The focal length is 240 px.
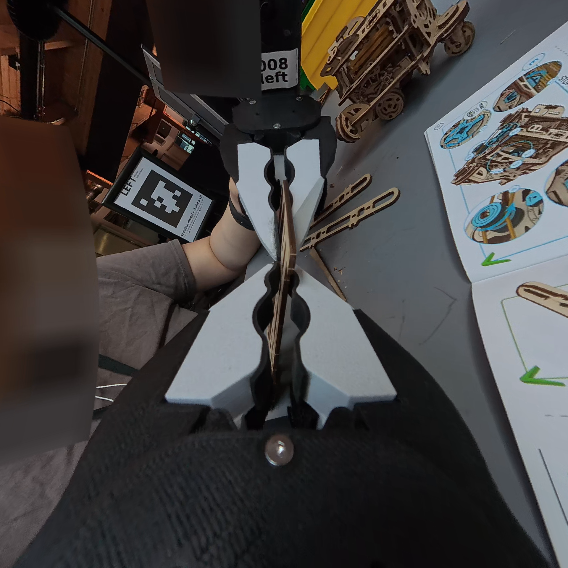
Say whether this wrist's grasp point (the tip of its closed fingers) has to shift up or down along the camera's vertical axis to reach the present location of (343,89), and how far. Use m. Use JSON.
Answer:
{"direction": "up", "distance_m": 0.189}

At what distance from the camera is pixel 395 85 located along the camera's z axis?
0.213 m

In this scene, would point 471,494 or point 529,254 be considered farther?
point 529,254

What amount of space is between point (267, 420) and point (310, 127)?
0.237m

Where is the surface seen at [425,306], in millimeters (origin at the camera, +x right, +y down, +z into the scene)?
(82, 13, 138)

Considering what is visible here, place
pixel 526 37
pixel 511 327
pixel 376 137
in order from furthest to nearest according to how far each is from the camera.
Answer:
pixel 376 137
pixel 526 37
pixel 511 327

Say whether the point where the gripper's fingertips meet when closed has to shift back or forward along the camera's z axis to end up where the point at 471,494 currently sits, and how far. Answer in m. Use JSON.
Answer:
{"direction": "back", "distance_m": 0.106}

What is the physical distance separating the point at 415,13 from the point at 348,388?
0.285m

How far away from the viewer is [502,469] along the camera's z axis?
8.8 cm

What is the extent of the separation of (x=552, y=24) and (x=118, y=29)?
5844 millimetres

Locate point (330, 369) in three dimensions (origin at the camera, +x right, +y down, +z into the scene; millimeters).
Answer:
(14, 26, 71)

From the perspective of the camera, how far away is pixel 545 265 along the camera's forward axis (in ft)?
0.327

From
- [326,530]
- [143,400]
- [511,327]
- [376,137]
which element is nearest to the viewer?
[326,530]

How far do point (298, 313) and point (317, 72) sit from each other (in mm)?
539

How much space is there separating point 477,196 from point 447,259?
3.8cm

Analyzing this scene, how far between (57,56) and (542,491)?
6.174m

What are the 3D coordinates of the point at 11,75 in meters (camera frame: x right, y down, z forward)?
(-3.623, -2.769, 3.171)

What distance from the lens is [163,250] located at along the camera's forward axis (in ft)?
1.419

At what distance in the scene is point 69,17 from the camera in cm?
125.0

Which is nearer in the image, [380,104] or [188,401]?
[188,401]

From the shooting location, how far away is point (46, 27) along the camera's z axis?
4.238 ft

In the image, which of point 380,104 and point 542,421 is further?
point 380,104

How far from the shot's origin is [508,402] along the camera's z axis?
88 mm

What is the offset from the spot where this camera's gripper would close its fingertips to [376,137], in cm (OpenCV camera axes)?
(10.5, -15.1, 11.4)

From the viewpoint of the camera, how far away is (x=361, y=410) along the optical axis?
62 millimetres

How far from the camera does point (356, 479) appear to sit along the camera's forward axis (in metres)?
0.046

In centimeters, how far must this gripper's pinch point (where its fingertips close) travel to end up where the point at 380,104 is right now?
21.9
